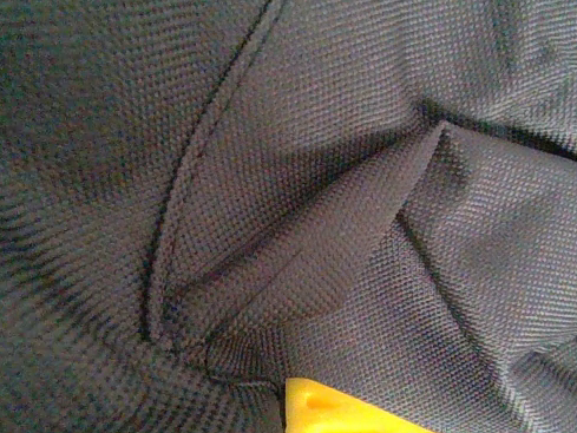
Q1. Please tell me the depth of pixel [450, 136] as seen from the camera.
A1. Roughly 10.1 centimetres

Q2. If I'm looking through this camera, how far away is pixel [66, 211]?
A2. Roughly 7.7 centimetres

Q3. What's the distance between pixel [117, 282] and pixel [208, 203]?
A3. Roughly 2.3 centimetres

Q4. Which is closer to where the photo was taken from, pixel [117, 282] or pixel [366, 316]?
A4. Pixel [117, 282]

Q5. what depth is pixel [176, 262] at
A5. Roughly 8.9 centimetres

Q6. Along the viewing direction, how far away is pixel [208, 203]?
A6. Roughly 9.2 centimetres

